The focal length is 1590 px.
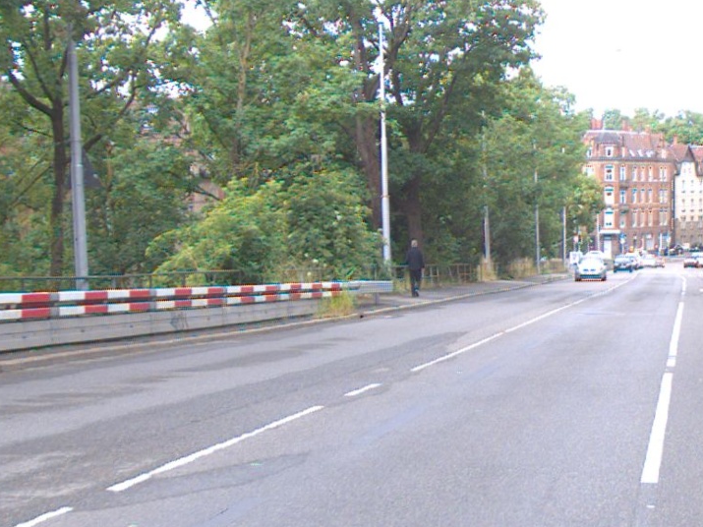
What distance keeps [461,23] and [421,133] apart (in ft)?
20.8

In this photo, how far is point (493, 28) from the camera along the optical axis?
213 feet

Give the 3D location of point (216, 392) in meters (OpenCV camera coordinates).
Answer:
(-1.41, 1.30, 17.03)

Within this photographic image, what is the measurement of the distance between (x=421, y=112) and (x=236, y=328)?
35877mm

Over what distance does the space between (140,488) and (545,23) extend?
53.9 m

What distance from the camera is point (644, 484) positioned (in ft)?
33.8

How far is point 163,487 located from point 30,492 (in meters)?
0.80

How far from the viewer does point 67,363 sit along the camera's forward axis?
21.0 m

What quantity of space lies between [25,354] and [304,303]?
15.5 metres

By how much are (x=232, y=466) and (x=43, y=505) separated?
6.37 feet

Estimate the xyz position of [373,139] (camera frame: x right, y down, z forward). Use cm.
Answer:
(81, -439, 5904)

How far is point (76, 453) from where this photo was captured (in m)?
11.6

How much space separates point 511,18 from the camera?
61.9 meters

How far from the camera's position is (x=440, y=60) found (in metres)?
63.5

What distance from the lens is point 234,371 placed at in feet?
65.7

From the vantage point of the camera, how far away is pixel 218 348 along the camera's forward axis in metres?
24.3

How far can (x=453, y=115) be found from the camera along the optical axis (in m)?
64.6

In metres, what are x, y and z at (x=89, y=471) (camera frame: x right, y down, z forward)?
(-1.70, 1.30, 10.70)
